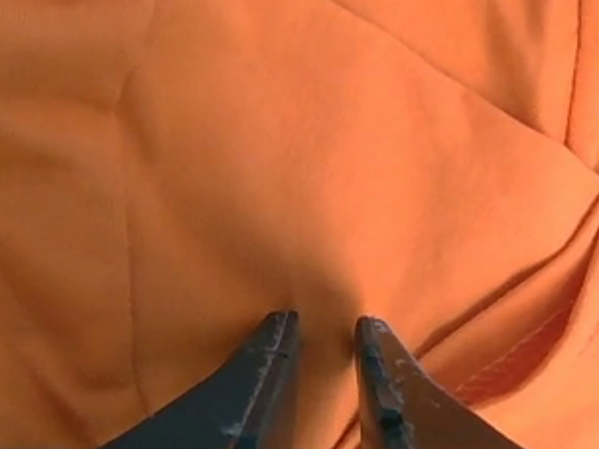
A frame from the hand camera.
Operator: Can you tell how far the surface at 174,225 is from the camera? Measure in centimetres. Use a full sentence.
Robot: The surface at 174,225 sits 13.2 cm from the camera.
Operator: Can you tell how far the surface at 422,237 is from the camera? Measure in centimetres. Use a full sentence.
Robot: The surface at 422,237 sits 14.7 cm from the camera.
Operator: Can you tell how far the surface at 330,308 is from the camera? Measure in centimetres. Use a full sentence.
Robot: The surface at 330,308 sits 14.3 cm from the camera.
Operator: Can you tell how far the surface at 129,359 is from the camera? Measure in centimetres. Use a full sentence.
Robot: The surface at 129,359 sits 13.4 cm from the camera.
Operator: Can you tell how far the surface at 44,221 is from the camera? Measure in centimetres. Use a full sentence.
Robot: The surface at 44,221 sits 12.5 cm from the camera.
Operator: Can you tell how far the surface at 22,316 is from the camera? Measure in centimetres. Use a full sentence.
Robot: The surface at 22,316 sits 12.7 cm from the camera.
